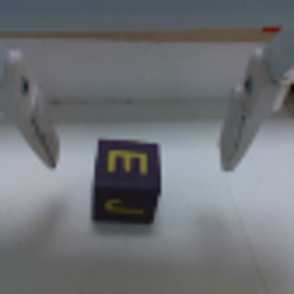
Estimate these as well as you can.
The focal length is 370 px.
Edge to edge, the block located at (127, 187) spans 32 millimeters.
